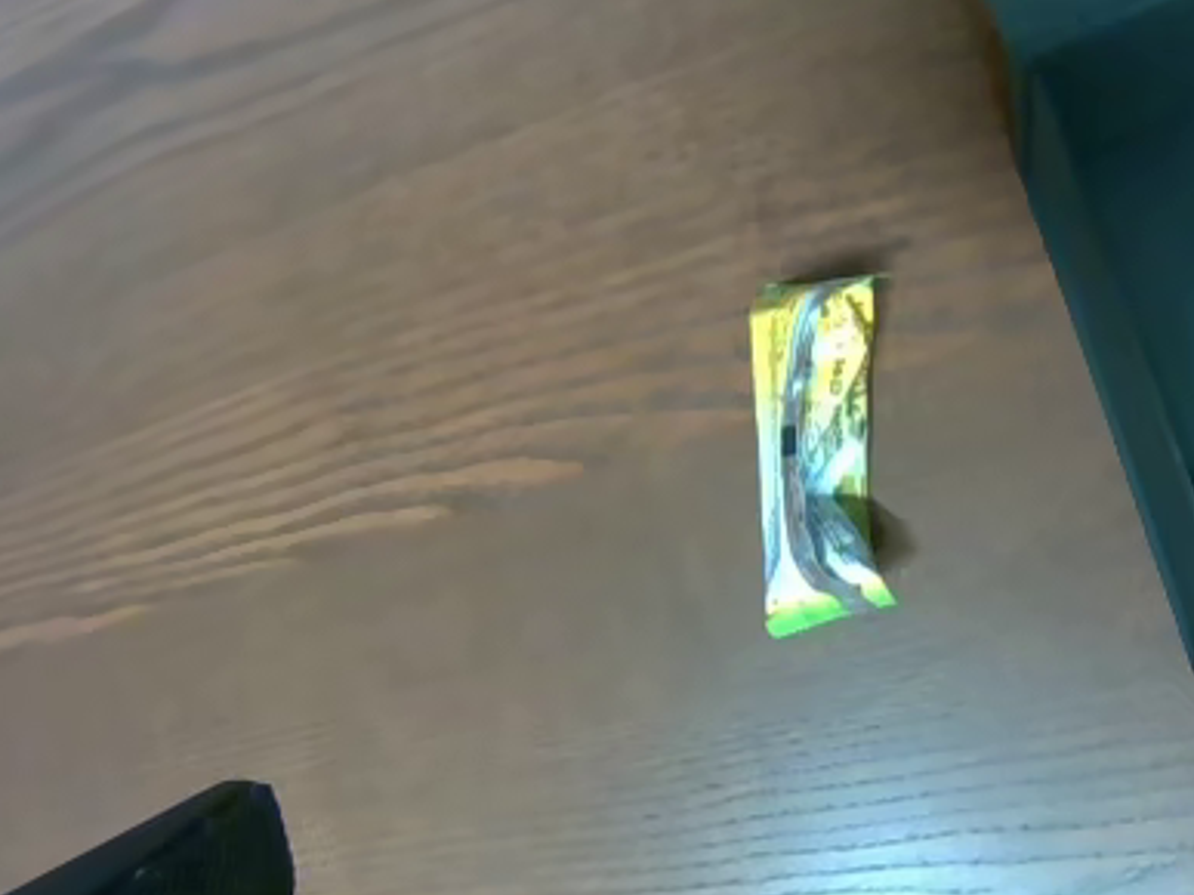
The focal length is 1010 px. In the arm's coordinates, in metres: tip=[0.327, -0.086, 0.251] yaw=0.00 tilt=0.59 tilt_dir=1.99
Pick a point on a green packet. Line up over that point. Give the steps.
Green packet: at (822, 455)
Where the gripper would land: (937, 642)
Offset right in the picture ≈ -0.035 m
Offset up in the picture ≈ 0.063 m
Picture right, in the arm's axes = (cos(yaw), sin(yaw)) = (cos(0.00), sin(0.00)) = (1.000, 0.000)
Picture up, in the arm's axes = (-sin(yaw), cos(yaw)) = (0.000, 1.000)
Move = offset right * picture right + offset up * picture up = -0.035 * (1.000, 0.000) + 0.063 * (0.000, 1.000) = (-0.035, 0.063) m
Target = tip + move = (0.327, -0.086) + (-0.035, 0.063) = (0.292, -0.023) m
Length of the move = sqrt((-0.035)^2 + 0.063^2) = 0.072 m
Lined up before the move (within 0.02 m)? 0.072 >= 0.02, so no
